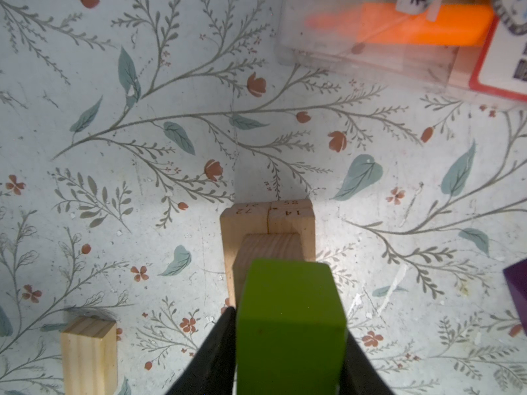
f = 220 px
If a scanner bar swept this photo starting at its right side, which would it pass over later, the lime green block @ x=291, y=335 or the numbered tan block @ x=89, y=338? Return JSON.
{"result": "the numbered tan block"}
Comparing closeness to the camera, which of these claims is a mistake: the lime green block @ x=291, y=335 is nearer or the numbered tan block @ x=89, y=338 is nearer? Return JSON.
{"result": "the numbered tan block is nearer"}
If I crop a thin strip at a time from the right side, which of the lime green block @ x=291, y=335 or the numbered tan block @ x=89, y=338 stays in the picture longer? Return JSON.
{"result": "the numbered tan block"}
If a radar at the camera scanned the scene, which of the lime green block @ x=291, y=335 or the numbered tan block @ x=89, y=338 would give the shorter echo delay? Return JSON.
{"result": "the lime green block"}
